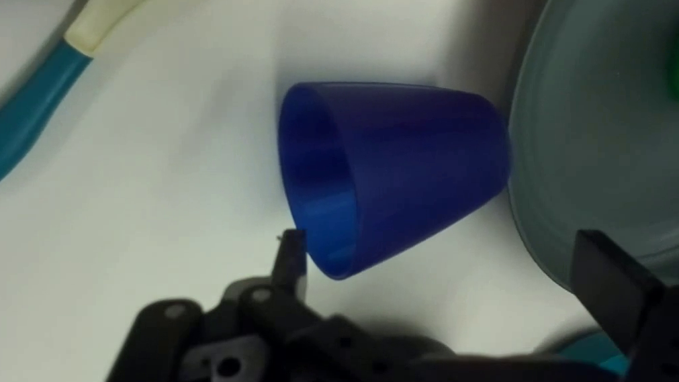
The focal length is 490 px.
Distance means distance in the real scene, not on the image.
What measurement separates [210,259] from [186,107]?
0.253ft

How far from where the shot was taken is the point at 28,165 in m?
0.200

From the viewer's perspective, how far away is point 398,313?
0.293 meters

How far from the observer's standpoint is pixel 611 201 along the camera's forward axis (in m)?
0.291

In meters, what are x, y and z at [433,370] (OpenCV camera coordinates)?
(0.017, 0.032, 0.087)

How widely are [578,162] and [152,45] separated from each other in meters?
0.223

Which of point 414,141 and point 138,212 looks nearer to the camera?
point 414,141

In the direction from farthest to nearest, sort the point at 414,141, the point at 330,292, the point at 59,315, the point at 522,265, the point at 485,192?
the point at 522,265 > the point at 330,292 > the point at 59,315 > the point at 485,192 > the point at 414,141

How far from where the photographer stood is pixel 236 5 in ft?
0.637

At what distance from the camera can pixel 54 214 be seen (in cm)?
21.2

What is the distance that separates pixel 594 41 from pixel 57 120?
24.4 cm

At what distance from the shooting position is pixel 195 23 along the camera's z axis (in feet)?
0.634

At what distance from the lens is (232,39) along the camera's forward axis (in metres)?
0.200

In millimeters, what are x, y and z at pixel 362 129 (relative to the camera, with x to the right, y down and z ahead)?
(8, -21, 170)

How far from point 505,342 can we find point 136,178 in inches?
10.01

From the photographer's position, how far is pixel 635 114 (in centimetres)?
26.8

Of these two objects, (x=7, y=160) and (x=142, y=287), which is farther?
(x=142, y=287)

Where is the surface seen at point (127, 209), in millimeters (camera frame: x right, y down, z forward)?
(-94, 8, 219)

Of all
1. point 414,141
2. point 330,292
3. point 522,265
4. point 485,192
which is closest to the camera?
point 414,141

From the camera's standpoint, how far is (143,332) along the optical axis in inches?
4.03

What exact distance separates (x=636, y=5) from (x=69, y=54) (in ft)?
0.827

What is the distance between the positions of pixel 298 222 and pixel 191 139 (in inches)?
2.33

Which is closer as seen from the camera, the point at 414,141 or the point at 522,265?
the point at 414,141
